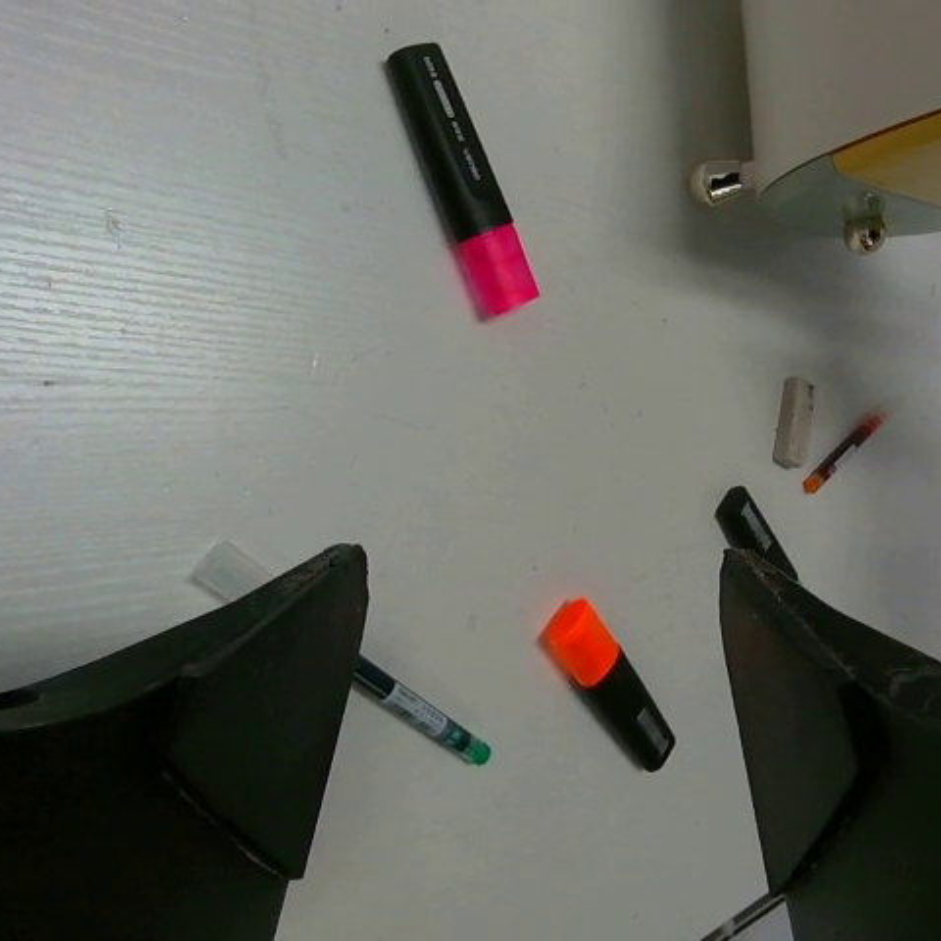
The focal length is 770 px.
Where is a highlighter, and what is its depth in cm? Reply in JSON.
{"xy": [579, 642], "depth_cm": 34.2}
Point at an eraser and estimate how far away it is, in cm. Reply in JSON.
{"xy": [792, 432], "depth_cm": 47.1}
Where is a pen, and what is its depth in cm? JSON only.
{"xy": [226, 573], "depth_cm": 25.3}
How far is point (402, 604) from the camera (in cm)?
29.8
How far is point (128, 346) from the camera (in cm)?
23.3
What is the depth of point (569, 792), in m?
0.358
